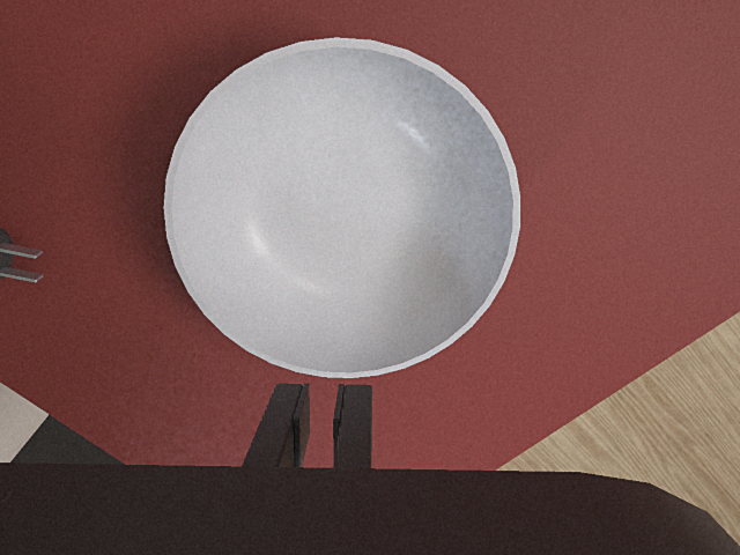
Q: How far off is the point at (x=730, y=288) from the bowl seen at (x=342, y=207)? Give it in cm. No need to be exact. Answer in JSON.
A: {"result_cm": 21}
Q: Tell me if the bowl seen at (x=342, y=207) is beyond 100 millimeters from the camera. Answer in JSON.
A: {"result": true}
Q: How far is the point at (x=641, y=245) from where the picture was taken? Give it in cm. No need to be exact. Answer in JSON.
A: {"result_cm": 26}
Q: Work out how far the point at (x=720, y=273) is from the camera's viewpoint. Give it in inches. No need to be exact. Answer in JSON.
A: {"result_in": 11}
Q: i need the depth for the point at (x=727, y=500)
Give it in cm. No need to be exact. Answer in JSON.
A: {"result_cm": 158}
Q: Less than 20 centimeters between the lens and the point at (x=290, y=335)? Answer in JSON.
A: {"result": false}
